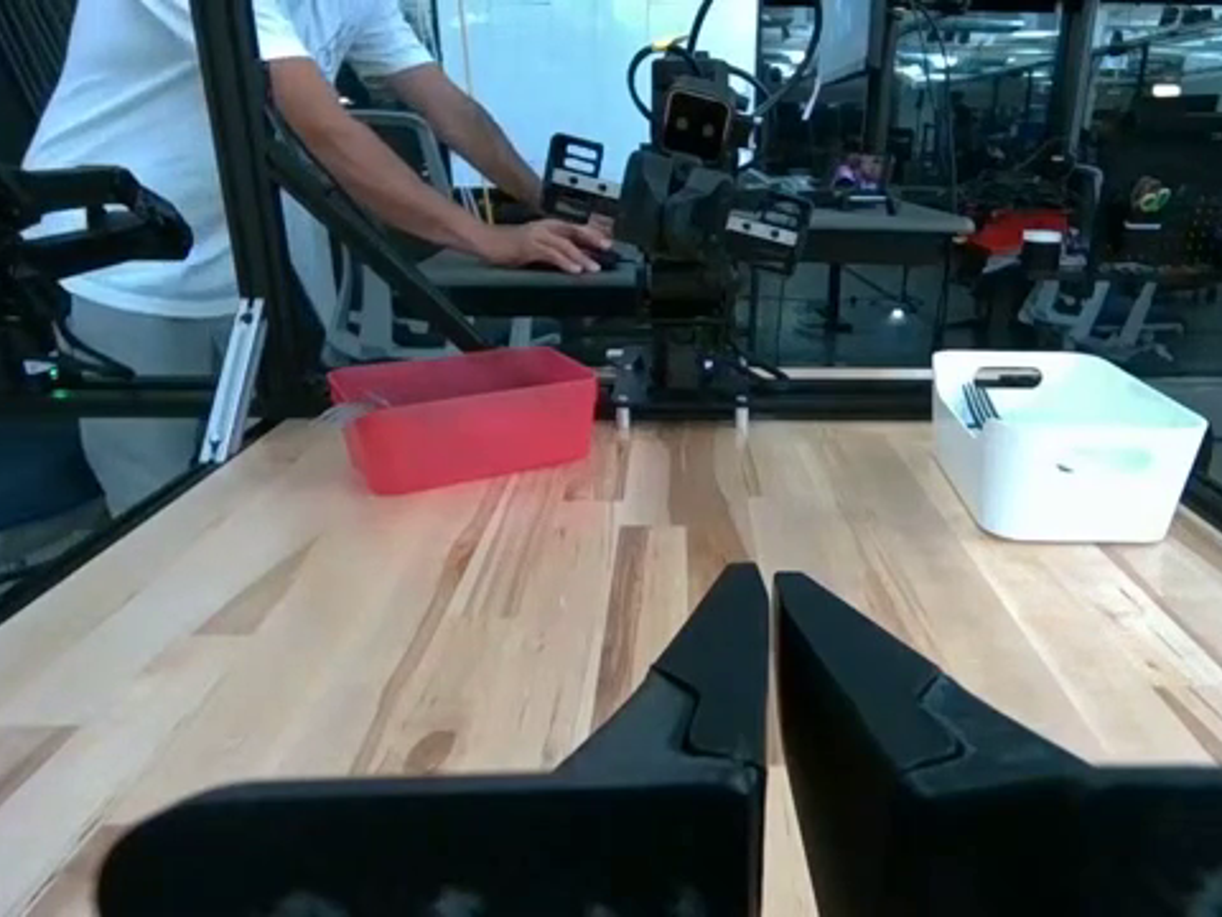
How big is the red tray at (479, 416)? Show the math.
Actual span ≈ 18.3 cm
Opposite edges: (343, 434), (594, 403)
Span in pixels = √((594 - 343)² + (434 - 403)²) = 253 px
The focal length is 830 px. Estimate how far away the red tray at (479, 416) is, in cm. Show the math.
Depth = focal length × actual span / span in pixels = 830 × 18.3 / 253 = 60.0 cm
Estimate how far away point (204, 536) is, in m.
0.526
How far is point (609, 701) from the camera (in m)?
0.382
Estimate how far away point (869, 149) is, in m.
1.469
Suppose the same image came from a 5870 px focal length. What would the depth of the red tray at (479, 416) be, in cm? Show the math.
Depth = focal length × actual span / span in pixels = 5870 × 18.3 / 253 = 424.6 cm
